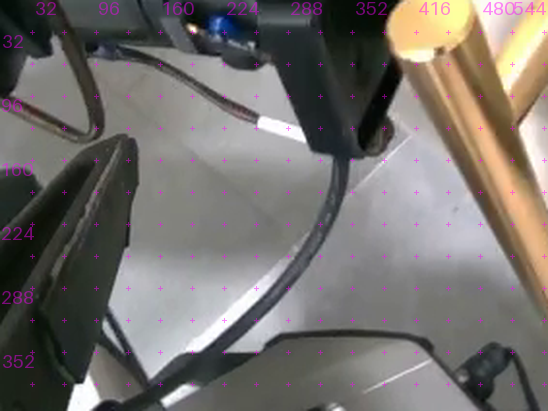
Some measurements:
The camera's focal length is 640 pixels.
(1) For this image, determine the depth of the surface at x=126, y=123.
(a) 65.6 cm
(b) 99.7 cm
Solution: (a) 65.6 cm
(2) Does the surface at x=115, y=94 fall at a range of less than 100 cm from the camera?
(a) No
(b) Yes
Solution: (b) Yes
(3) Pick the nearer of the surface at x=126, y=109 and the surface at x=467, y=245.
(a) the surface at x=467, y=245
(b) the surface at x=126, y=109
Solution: (b) the surface at x=126, y=109
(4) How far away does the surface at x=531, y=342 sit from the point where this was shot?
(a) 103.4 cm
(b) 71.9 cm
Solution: (b) 71.9 cm
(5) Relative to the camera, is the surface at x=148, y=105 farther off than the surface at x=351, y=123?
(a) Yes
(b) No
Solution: (a) Yes
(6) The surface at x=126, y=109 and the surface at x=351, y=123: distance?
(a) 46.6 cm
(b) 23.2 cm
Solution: (a) 46.6 cm
